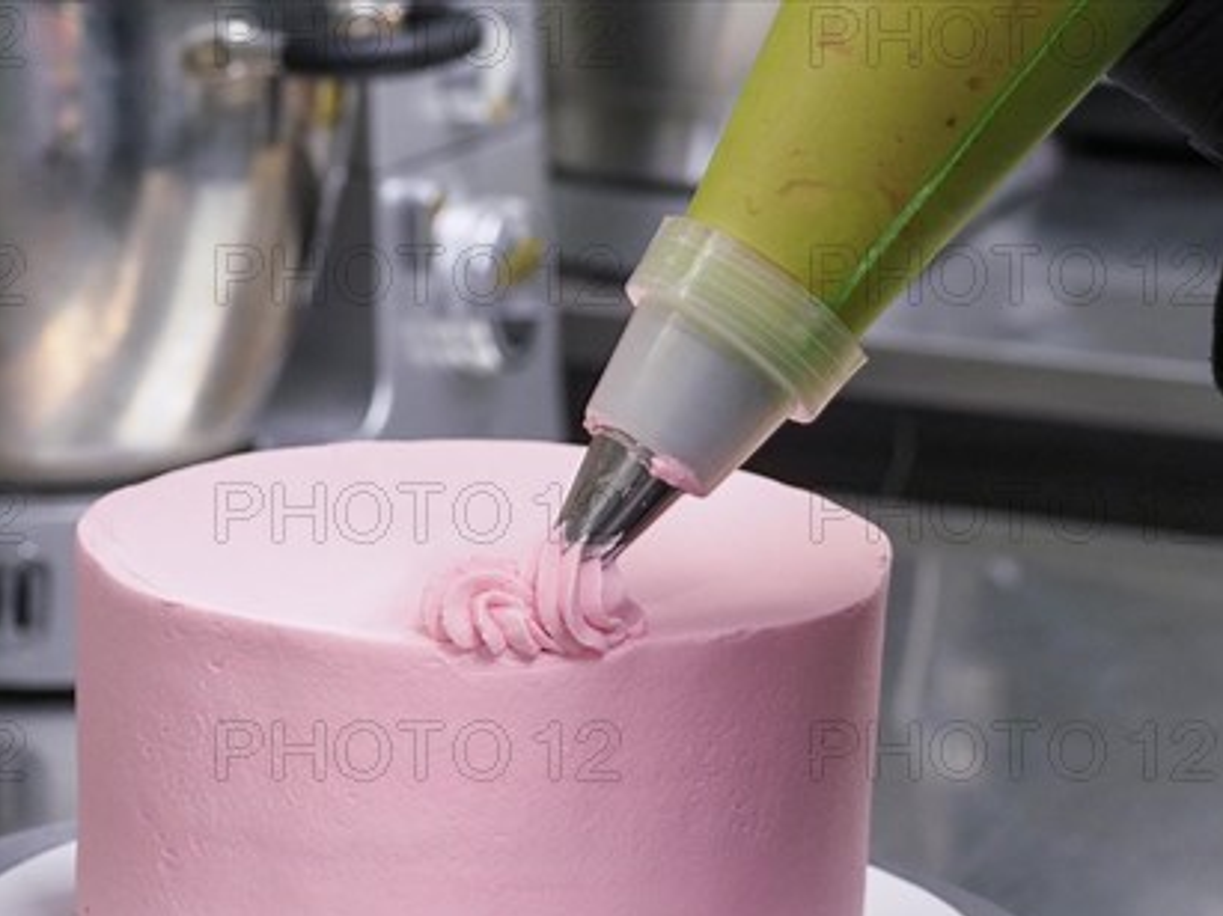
How far does the pink cake @ (471, 774) lie from the point of view of this shot in cm? About 102.3 cm
How far is the frosting swirl @ (531, 605) from where the picture was taken in cm? About 102.4 cm
Report the longest visible dimension of the frosting swirl @ (531, 605). I need it in cm. About 4.7 cm
So how far is the pink cake @ (471, 774) from the frosting swirl @ (531, 605) in cm? About 4.0 cm
